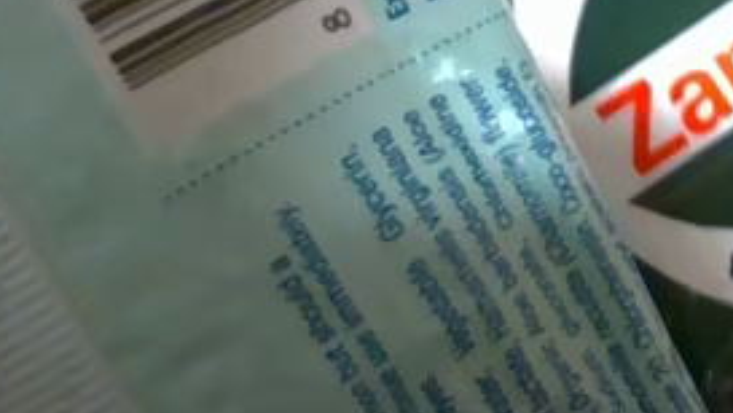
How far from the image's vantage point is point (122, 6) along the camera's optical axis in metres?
0.062

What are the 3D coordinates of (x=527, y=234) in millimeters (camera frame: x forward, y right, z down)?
(60, 11, 2)

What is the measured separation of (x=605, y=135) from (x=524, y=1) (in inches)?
0.53

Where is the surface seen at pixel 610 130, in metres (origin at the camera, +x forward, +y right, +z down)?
(0.072, 0.021, -0.007)

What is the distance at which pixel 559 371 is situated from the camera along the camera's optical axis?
0.197 feet

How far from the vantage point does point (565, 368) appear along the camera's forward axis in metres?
0.060

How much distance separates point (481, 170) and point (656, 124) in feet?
0.067

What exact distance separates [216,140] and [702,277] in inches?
1.62

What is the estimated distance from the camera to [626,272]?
2.45 inches

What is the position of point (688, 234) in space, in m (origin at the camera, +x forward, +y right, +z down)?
(0.071, 0.027, 0.002)

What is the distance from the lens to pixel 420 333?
0.060 m

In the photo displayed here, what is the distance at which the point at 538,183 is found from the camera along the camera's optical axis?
0.200 feet

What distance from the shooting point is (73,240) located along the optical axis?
0.202 feet

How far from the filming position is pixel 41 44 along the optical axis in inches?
2.45

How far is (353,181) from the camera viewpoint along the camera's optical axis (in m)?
0.060

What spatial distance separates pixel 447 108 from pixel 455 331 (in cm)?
1.5
